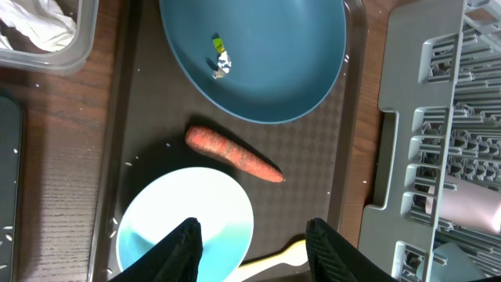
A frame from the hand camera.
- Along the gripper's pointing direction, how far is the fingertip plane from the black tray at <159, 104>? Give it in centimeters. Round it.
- Ignoring sideways offset, the black tray at <159, 104> is ahead of the fingertips along the tool axis by 16cm.
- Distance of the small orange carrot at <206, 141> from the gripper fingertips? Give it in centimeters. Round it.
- From the fingertips, the distance to the small orange carrot at <206, 141> comes to 16cm.
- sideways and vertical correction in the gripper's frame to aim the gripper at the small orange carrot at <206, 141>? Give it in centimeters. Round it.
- The in-plane displacement from the gripper axis to the small orange carrot at <206, 141> amounts to 4cm left and 4cm down.
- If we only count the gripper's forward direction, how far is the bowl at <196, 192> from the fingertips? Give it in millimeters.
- In the pointing direction, the distance still to close between the jaws and the bowl at <196, 192> is 136mm.
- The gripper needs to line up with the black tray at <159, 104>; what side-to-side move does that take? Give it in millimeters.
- Taken left-right from the claw, the black tray at <159, 104> is located 90mm left.
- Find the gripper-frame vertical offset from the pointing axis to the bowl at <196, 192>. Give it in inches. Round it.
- The up/down offset of the bowl at <196, 192> from the tool axis, in the gripper's frame, is 3in down.
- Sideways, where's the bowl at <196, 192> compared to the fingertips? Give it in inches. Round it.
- Compared with the fingertips, the bowl at <196, 192> sits off to the side by 2in left.
